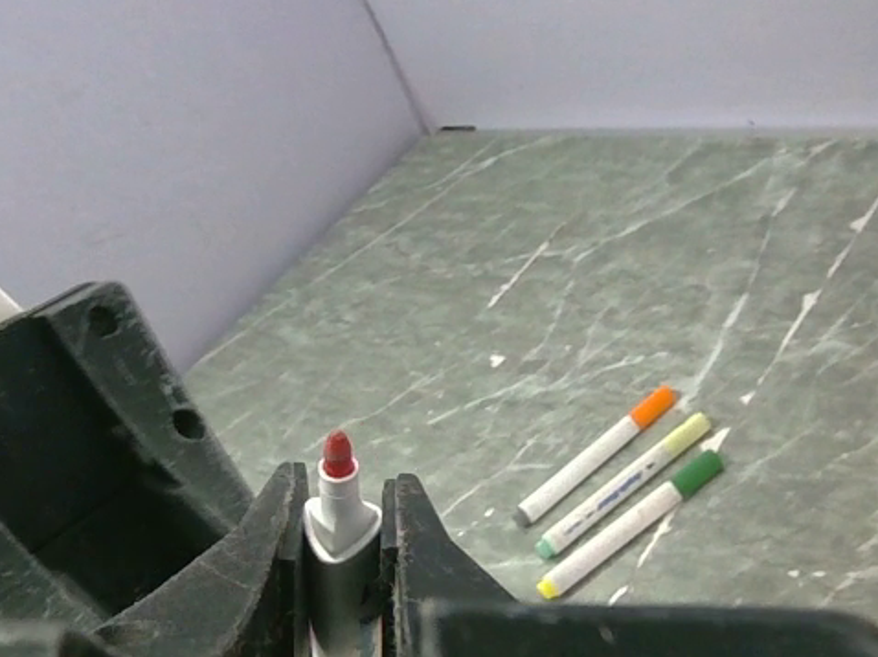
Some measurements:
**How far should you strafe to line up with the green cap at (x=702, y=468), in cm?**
right by 17.6

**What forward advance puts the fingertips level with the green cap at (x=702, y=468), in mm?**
167

